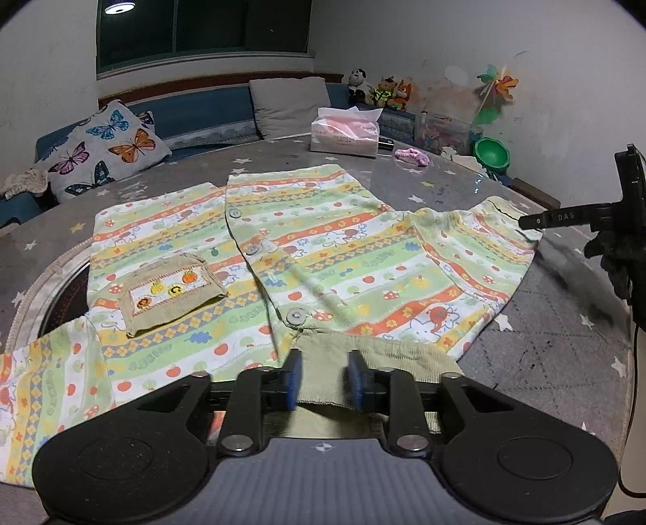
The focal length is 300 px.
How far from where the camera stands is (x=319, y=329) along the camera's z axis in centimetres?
19.0

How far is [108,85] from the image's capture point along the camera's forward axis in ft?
4.305

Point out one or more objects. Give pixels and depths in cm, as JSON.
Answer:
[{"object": "grey cushion", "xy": [291, 107], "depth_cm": 171.2}, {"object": "green bowl", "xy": [491, 154], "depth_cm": 157.4}, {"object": "butterfly pillow", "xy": [107, 150], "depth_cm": 99.4}, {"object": "grey star-print table cover", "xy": [545, 343], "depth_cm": 19.8}, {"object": "tissue pack", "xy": [345, 135], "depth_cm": 47.6}]

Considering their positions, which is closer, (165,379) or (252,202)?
(165,379)

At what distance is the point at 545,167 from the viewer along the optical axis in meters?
1.389

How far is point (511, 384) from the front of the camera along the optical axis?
6.68 inches

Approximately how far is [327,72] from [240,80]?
98.9cm

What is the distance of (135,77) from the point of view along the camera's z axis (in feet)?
4.677

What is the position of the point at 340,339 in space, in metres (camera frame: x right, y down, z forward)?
(0.009, 0.033, 0.180)

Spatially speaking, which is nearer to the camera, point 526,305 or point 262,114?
point 526,305

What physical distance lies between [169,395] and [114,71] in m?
2.428

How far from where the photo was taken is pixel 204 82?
63.33 inches

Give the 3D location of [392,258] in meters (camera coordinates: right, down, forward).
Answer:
(0.057, -0.022, 0.255)

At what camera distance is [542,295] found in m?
0.245

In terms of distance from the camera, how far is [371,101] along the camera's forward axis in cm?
205.2

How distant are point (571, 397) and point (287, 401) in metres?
0.212

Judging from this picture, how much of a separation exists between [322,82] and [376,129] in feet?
5.870

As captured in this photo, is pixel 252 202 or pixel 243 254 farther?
pixel 252 202
